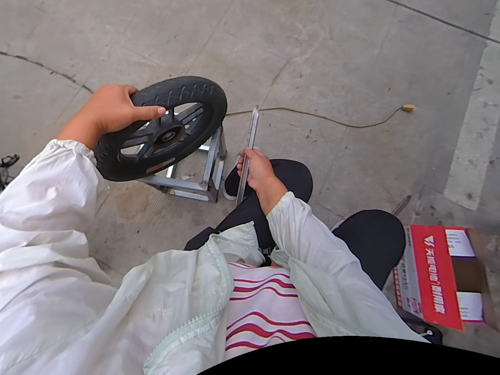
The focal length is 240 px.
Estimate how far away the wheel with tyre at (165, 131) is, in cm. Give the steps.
Opposite edges: (95, 158), (225, 94)
Real span ≈ 35.5 cm
Span in the image = sqrt((225 - 95)^2 + (158 - 94)^2) = 145 px
Distance from the camera = focal length * real span / span in the image = 240 * 35.5 / 145 = 58.8 cm
